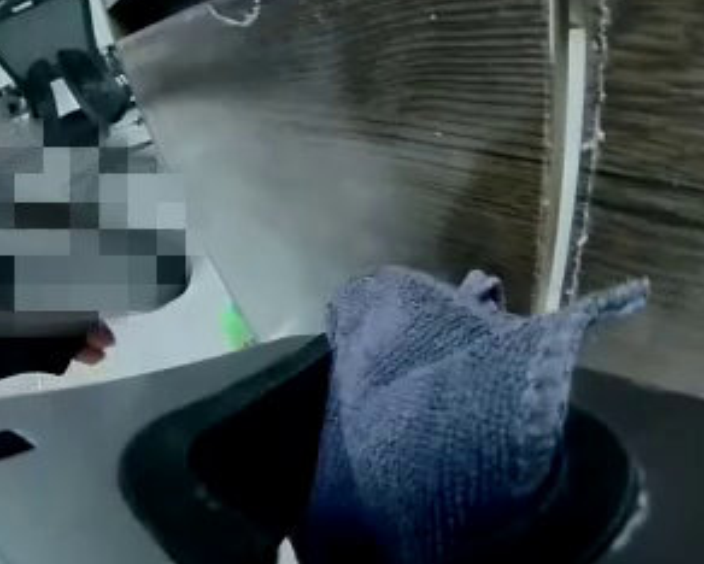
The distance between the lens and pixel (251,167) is 195 millimetres.
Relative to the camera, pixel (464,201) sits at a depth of 107 millimetres.
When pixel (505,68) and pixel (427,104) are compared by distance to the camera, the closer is pixel (505,68).
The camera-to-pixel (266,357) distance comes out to 98 millimetres.
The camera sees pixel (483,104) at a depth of 79 millimetres.
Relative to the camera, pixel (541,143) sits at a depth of 76 millimetres.
